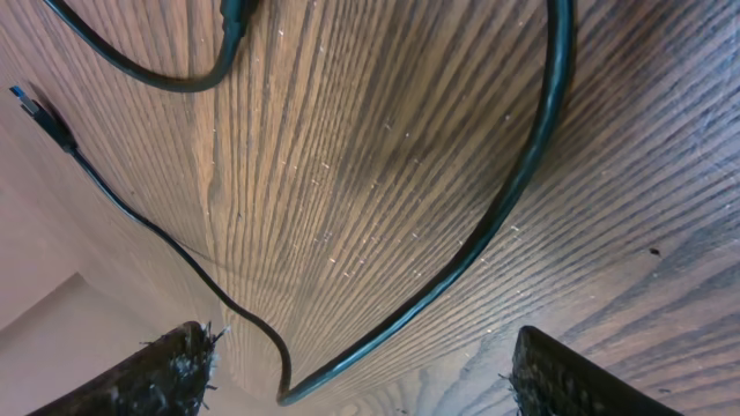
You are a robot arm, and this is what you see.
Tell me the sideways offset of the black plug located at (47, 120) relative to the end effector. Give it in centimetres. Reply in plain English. I'd say 19.7 cm to the left.
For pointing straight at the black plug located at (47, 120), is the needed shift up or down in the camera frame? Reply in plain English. Up, as the camera sees it.
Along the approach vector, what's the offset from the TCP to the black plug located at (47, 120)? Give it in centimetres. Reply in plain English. I'd say 15.6 cm.
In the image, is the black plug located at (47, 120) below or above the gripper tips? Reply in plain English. In the image, the black plug located at (47, 120) is above the gripper tips.
